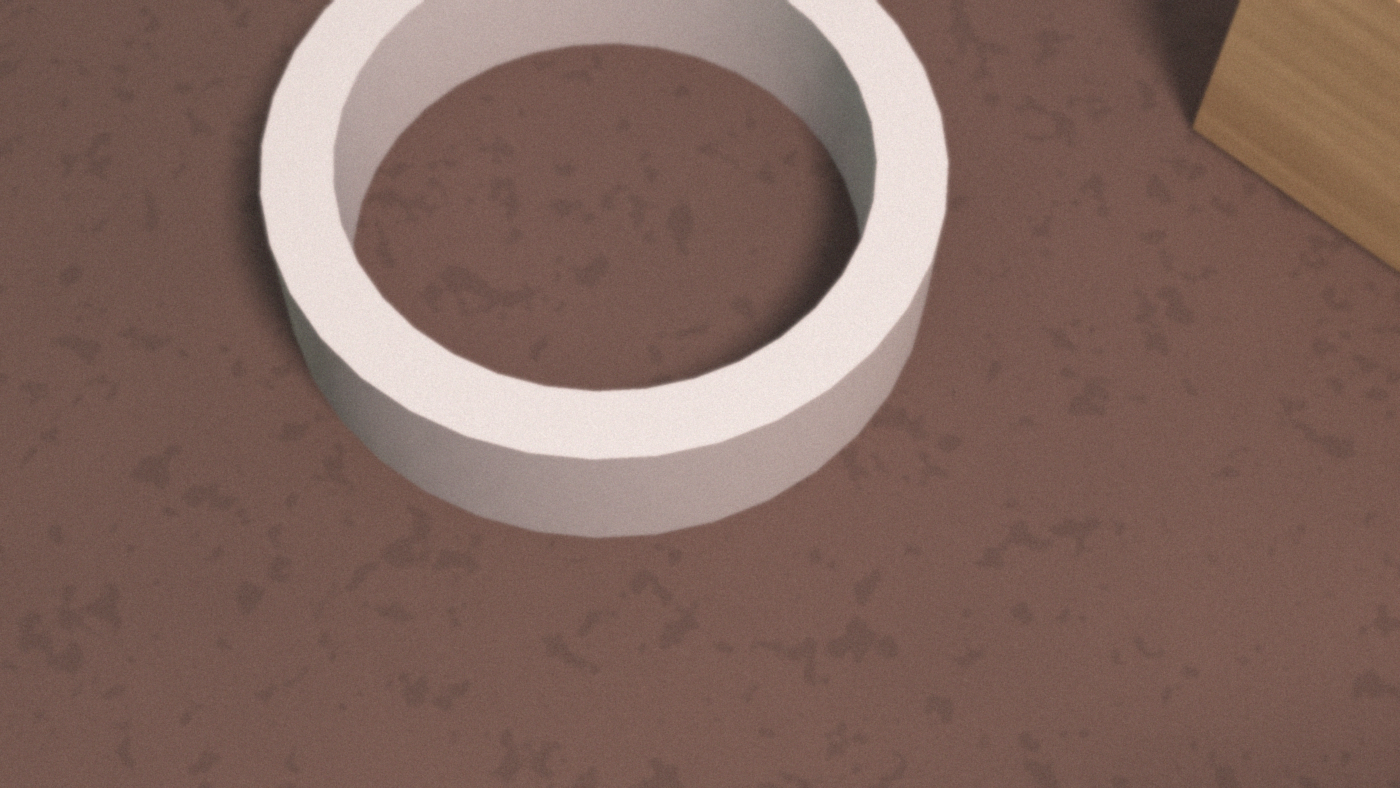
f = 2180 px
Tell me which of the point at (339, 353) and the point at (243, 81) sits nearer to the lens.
the point at (339, 353)
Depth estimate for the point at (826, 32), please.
approximately 31.6 centimeters
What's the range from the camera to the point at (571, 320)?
approximately 32.0 centimeters
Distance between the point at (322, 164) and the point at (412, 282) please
approximately 2.7 centimeters
